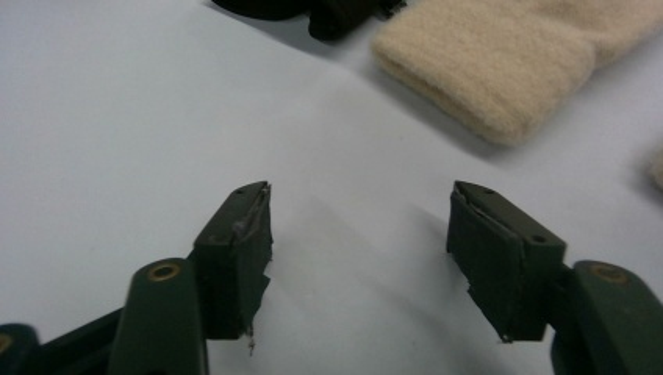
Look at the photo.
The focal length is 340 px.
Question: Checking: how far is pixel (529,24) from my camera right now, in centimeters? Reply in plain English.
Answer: In this image, the depth of pixel (529,24) is roughly 12.8 centimeters.

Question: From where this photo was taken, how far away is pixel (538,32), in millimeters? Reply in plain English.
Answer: In this image, the depth of pixel (538,32) is roughly 126 millimeters.

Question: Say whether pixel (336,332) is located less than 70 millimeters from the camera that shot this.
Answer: No

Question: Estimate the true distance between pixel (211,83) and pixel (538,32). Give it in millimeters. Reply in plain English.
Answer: The vector from pixel (211,83) to pixel (538,32) has a length of 132 millimeters.

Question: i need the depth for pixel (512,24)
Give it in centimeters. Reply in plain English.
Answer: The camera is separated from pixel (512,24) by 12.9 centimeters.

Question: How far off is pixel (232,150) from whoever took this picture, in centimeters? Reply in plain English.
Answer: The z-distance from the camera to pixel (232,150) is 13.1 centimeters.

